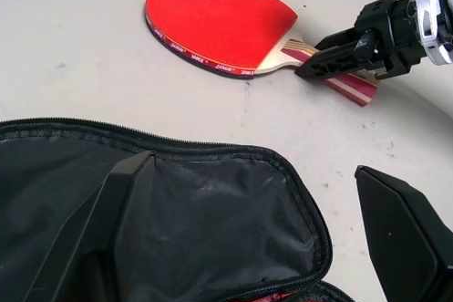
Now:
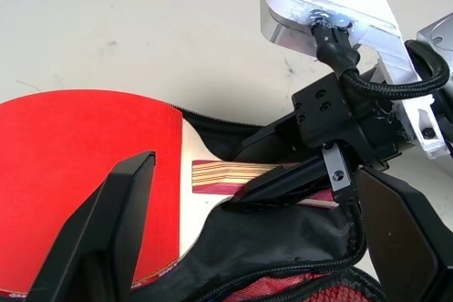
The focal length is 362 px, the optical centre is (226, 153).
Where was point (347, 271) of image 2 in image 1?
[314, 286]
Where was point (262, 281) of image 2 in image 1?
out of view
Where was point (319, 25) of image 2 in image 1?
moved
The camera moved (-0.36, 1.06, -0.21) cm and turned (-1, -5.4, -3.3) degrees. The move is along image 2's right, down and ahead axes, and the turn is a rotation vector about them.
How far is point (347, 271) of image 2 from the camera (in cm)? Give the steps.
Match in image 1: (314, 286)
Lens distortion: small
With the camera's turn undone = (314, 286) rotated by (1, 5.4, 3.3) degrees = (342, 288)
Shift in y = 288 − 271 = 17 px
Pixels from centre = 288 − 153 = 135 px
Depth = (focal length × move down − pixels from centre × move ahead) ÷ shift = (362 × 1.06 − 135 × (-0.21)) ÷ 17 = (383.72 − (-28.35)) ÷ 17 = 412.07 ÷ 17 = 24.2 cm
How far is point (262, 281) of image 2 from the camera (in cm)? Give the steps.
Match in image 1: out of view, so can't triangulate
Depth by eye ≈ 22.1 cm
